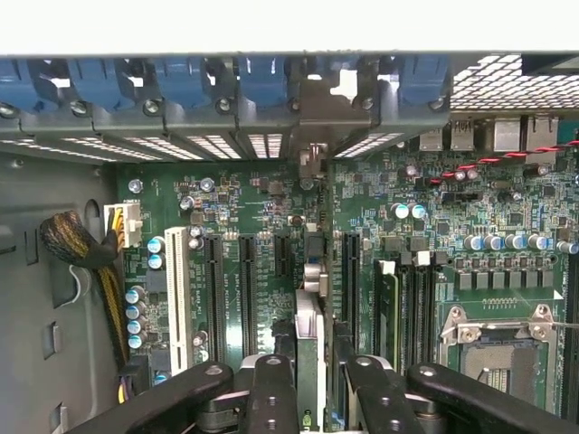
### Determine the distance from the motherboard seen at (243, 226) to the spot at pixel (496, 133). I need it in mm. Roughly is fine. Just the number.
144

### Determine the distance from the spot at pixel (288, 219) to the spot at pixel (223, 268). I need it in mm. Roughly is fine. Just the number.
48

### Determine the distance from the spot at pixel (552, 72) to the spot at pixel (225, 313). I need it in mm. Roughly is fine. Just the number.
185

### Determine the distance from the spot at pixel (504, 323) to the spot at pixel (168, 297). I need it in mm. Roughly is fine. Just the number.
199

